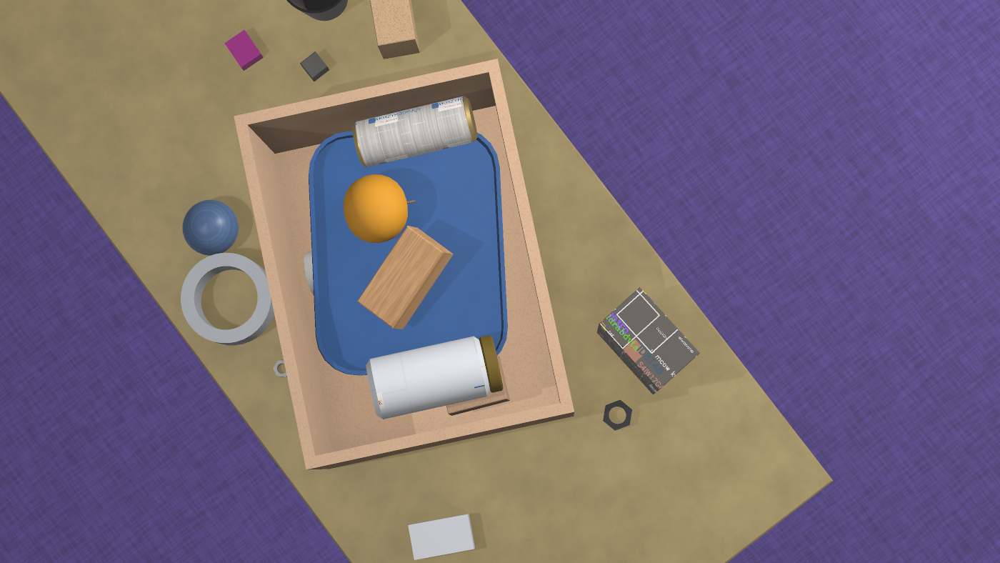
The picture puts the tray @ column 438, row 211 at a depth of 7.8 feet.
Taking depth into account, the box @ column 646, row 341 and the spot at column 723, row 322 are 2.9 feet apart.
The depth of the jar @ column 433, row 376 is 7.5 feet.
